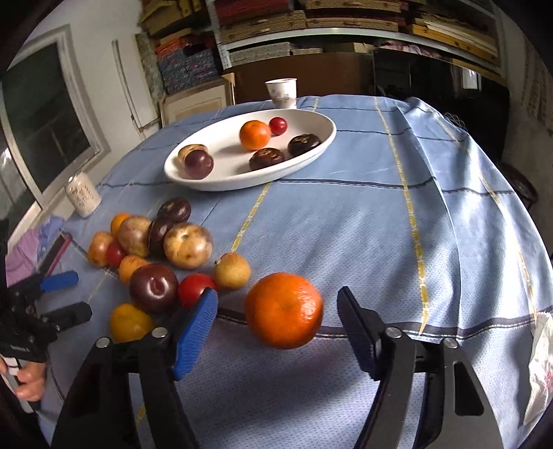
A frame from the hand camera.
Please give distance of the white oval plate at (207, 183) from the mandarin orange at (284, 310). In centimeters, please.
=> 15.6 cm.
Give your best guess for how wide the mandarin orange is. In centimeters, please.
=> 4.3 cm.
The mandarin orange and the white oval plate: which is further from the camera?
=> The white oval plate.
